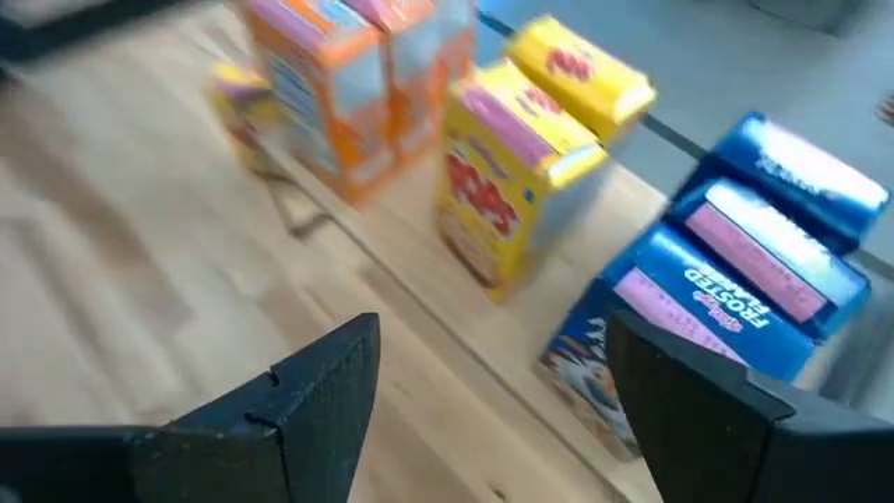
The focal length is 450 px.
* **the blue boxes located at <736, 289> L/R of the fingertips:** Right
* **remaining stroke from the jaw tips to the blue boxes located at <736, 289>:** 6.2 cm
